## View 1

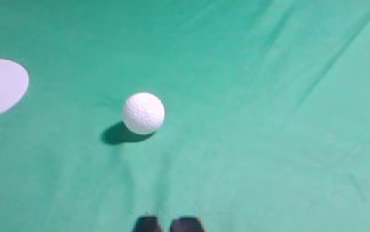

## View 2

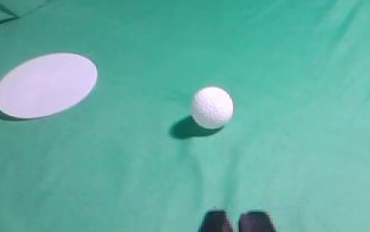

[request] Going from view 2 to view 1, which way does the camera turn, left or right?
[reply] right
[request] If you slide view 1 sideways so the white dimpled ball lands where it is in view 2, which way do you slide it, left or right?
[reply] right
